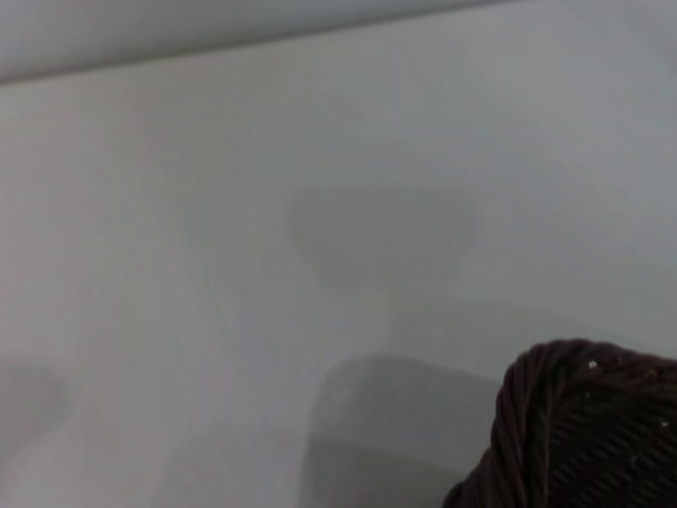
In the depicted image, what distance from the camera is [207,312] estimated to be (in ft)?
1.080

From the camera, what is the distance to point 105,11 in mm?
366

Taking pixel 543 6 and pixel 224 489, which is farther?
pixel 543 6

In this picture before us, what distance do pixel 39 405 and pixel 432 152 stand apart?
24.7 cm

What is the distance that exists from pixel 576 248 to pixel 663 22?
229mm

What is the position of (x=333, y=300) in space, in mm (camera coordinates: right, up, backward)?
(-3, -23, -345)

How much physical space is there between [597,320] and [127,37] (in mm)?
290

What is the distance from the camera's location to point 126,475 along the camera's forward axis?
28.3cm

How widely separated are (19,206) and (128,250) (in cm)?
5.3

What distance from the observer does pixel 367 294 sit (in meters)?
0.350

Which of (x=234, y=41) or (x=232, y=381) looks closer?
(x=232, y=381)

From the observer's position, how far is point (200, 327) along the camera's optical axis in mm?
324

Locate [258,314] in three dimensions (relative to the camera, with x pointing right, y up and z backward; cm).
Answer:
(-3.8, -2.9, -33.4)

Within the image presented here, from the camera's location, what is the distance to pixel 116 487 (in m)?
0.280

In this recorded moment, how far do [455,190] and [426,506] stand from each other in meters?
0.173

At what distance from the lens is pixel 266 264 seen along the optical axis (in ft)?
1.150

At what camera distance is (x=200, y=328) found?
32.4 centimetres

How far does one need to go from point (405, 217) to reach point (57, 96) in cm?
19.1

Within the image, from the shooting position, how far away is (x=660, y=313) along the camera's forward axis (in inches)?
14.77

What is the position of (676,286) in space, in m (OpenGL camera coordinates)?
(0.179, -0.018, -0.387)

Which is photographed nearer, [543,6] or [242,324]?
[242,324]
